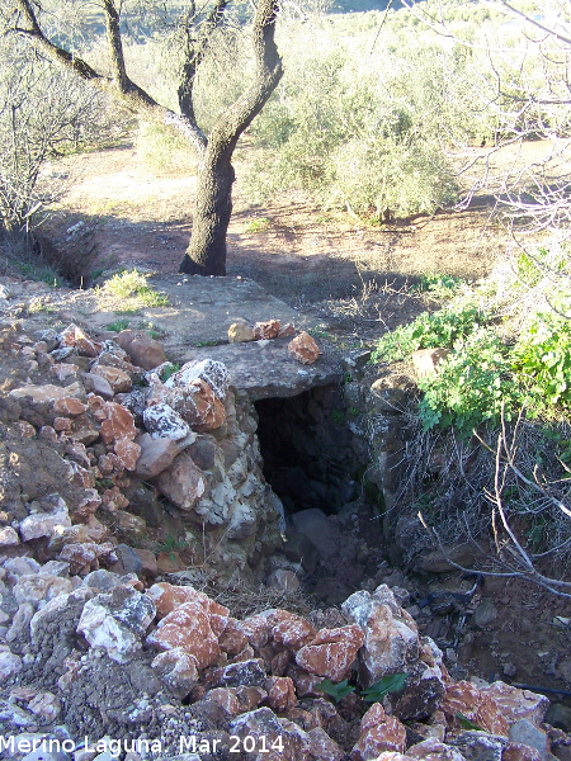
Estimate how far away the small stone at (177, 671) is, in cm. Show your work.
Endpoints: (158, 653), (193, 688)
Physical span ~ 21.1 cm
Apparent span = sqrt((193 - 158)**2 + (688 - 653)**2) = 49 px
Focal length ~ 620 px
Distance = focal length * physical span / apparent span = 620 * 21.1 / 49 = 267.0 cm
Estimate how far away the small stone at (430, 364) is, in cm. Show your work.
Endpoints: (411, 355), (447, 355)
Physical span ~ 31.8 cm
Apparent span = 447 - 411 = 36 px
Distance = focal length * physical span / apparent span = 620 * 31.8 / 36 = 547.7 cm
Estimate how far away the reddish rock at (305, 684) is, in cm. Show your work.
Endpoints: (292, 679), (323, 679)
Physical span ~ 14.7 cm
Apparent span = 323 - 292 = 31 px
Distance = focal length * physical span / apparent span = 620 * 14.7 / 31 = 294.0 cm
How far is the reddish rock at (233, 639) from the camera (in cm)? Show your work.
Endpoints: (239, 621), (221, 651)
Physical span ~ 16.5 cm
Apparent span = sqrt((239 - 221)**2 + (651 - 621)**2) = 35 px
Distance = focal length * physical span / apparent span = 620 * 16.5 / 35 = 292.3 cm
